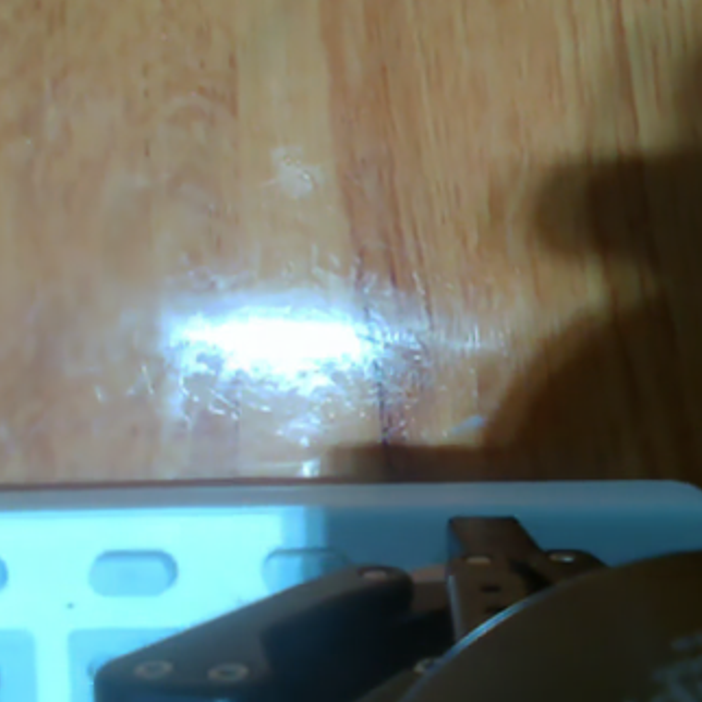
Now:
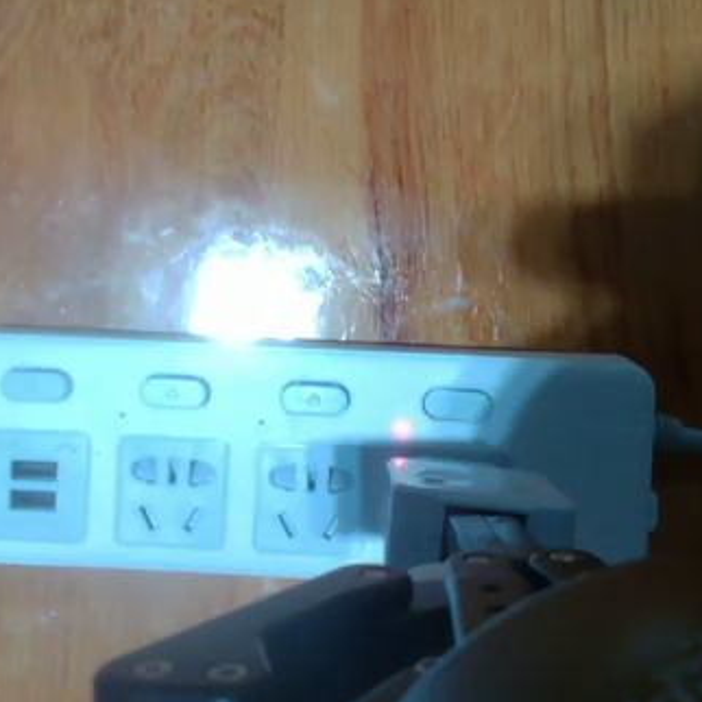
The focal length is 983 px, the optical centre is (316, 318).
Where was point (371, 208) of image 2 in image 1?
[361, 312]
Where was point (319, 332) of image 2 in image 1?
[310, 466]
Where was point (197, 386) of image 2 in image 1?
[160, 564]
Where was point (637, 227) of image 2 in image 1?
[690, 311]
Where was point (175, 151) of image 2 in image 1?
[119, 261]
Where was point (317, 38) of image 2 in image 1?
[278, 111]
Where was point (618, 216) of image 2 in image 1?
[665, 300]
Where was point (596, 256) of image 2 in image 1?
[641, 350]
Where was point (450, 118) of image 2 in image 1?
[447, 196]
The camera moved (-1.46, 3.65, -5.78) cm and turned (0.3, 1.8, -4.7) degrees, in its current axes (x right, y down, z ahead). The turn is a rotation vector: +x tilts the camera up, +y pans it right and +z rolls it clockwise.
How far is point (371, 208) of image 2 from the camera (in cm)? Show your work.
In image 1: (361, 312)
Lens distortion: small
Corrected for the turn = (361, 312) rotated by (-0.3, -1.8, 4.7) degrees = (330, 320)
Shift in y = 320 - 208 = 112 px
Pixels from centre = 320 - 318 = 2 px
Depth = (focal length · move down - pixels from centre · move ahead) / shift = (983 · 3.65 - 2 · (-5.78)) / 112 = (3587.95 - (-11.56)) / 112 = 3599.51 / 112 = 32.1 cm
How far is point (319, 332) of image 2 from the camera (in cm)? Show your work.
In image 1: (310, 466)
Lens distortion: small
Corrected for the turn = (310, 466) rotated by (-0.3, -1.8, 4.7) degrees = (267, 469)
Shift in y = 469 - 332 = 137 px
Pixels from centre = 469 - 318 = 151 px
Depth = (focal length · move down - pixels from centre · move ahead) / shift = (983 · 3.65 - 151 · (-5.78)) / 137 = (3587.95 - (-872.78)) / 137 = 4460.73 / 137 = 32.6 cm
